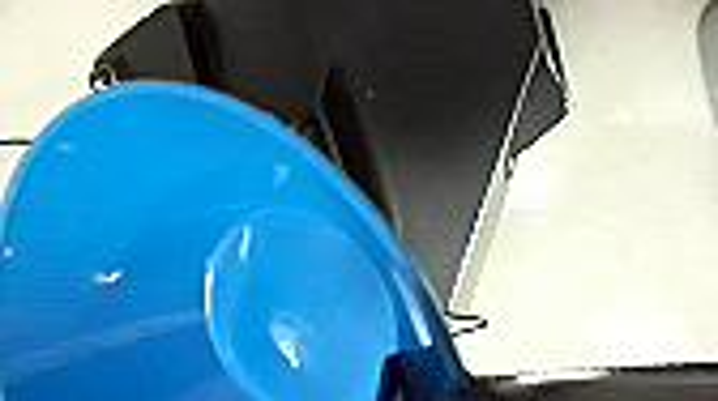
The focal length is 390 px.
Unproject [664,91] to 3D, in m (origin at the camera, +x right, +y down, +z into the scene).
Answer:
(0.458, -0.163, 0.576)

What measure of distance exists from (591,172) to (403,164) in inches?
15.60

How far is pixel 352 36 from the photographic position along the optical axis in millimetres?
428

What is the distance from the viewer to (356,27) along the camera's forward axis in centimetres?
42.5

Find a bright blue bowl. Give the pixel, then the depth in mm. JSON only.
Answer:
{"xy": [190, 266], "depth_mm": 192}

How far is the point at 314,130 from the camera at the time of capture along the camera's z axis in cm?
45.1

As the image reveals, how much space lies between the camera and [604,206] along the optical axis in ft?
2.100

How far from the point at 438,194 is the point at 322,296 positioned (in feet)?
0.861

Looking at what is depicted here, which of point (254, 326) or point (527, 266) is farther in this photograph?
point (527, 266)

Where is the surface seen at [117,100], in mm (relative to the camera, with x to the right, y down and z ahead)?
(-86, -36, 137)

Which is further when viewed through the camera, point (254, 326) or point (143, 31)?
point (143, 31)

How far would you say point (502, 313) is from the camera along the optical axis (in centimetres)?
73.7

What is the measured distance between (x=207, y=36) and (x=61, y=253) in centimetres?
49.0

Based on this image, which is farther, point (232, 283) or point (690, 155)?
point (690, 155)

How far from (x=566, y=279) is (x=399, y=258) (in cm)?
68.8

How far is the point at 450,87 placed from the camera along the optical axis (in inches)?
15.61

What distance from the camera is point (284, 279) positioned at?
18.3 cm

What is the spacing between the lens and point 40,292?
170 mm
